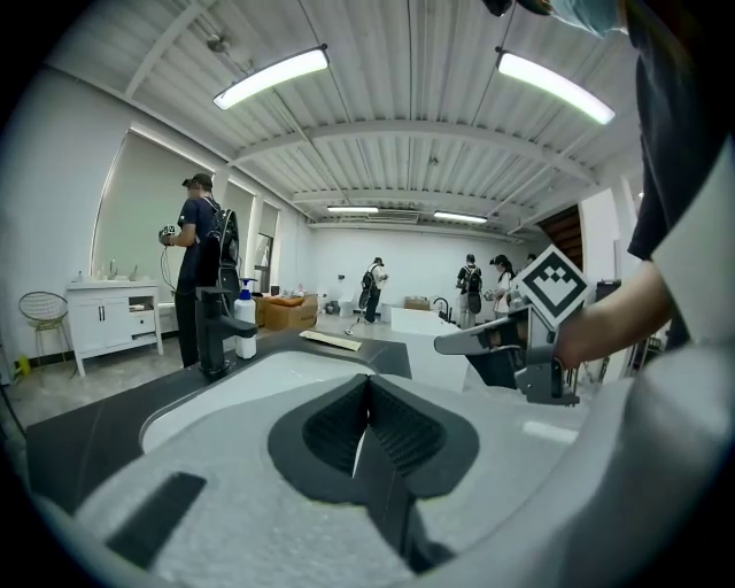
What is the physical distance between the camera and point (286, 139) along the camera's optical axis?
6.006 ft

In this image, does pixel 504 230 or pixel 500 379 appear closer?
pixel 500 379

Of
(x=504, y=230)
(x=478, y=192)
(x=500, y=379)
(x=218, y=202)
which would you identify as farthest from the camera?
(x=504, y=230)

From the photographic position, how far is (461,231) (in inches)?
162.55

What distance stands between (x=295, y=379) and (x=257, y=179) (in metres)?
3.85

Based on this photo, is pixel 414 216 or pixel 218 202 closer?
pixel 218 202

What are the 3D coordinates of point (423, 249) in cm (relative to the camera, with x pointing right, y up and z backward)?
(150.5, 112.5, -454.2)

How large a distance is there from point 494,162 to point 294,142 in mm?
2942

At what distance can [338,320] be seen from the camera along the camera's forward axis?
13.033 feet

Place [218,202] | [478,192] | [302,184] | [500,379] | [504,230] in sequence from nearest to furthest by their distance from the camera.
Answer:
[500,379] < [218,202] < [478,192] < [302,184] < [504,230]

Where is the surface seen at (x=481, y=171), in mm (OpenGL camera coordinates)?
(1909, 2005, -2269)

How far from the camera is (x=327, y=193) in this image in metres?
3.63

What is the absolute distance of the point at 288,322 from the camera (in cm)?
267.8

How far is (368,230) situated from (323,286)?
2103 mm

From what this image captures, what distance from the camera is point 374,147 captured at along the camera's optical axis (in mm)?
2179

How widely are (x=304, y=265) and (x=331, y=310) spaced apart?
158.1cm

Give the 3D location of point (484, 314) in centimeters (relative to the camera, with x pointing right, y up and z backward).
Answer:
(310.5, -61.7, -413.0)

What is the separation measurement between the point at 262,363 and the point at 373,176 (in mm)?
3531

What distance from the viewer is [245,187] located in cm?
270.7

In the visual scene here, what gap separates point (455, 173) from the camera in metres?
2.52

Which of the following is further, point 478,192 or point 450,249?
point 450,249

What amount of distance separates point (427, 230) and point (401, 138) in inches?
107.41

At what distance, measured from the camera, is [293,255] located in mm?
4464
